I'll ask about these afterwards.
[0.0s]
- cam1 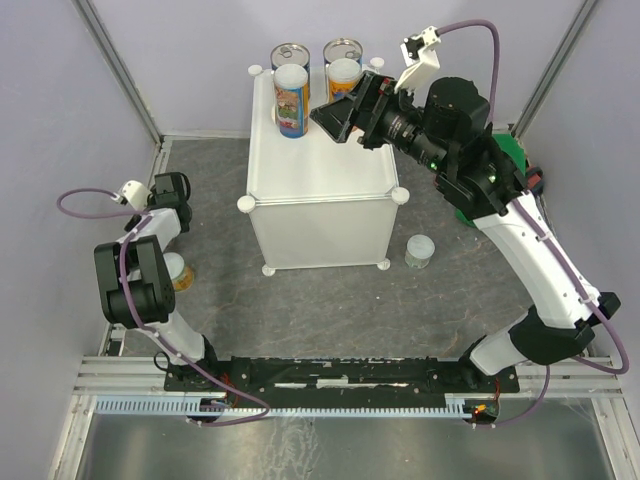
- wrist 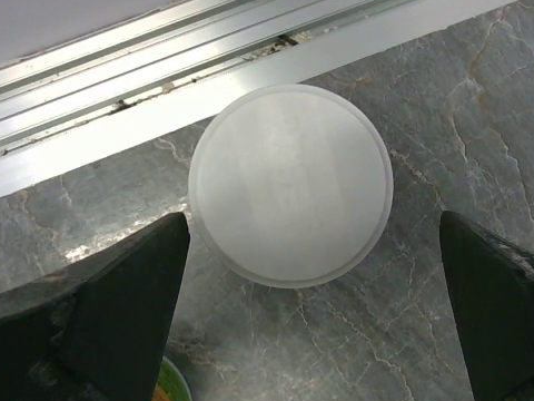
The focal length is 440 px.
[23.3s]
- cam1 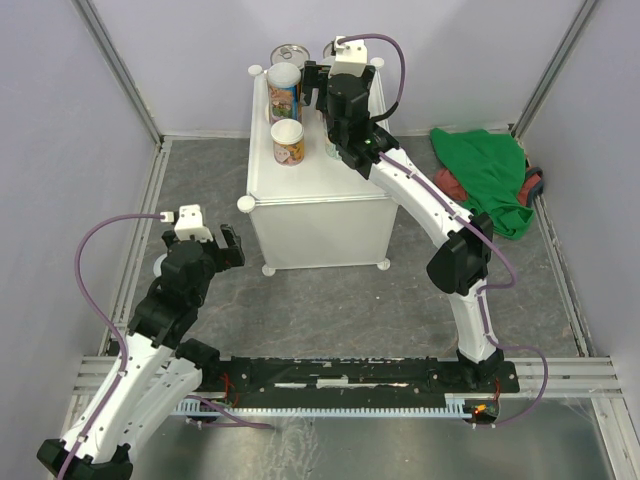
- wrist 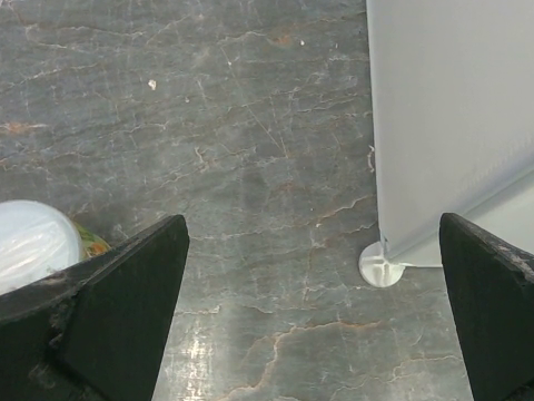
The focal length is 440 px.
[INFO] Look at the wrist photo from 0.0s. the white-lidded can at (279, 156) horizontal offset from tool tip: 0.010 metres to the left.
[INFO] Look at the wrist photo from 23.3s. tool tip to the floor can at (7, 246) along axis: 0.042 metres.
